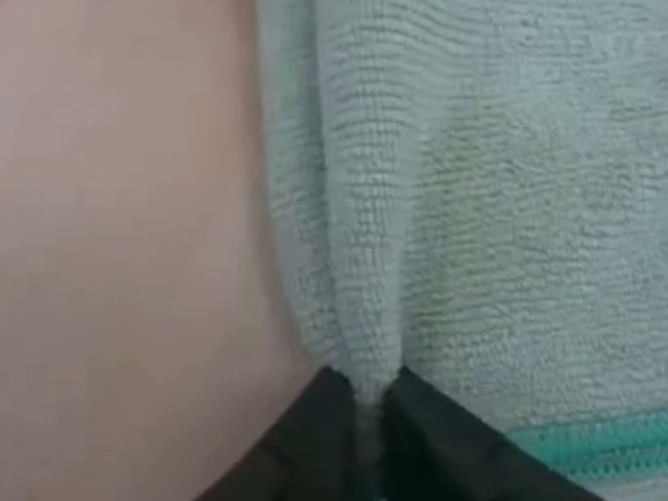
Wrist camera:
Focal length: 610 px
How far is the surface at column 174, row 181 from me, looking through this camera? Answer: About 4.1 inches
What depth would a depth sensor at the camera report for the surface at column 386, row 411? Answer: About 3.8 inches
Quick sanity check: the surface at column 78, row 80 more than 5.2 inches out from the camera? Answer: No
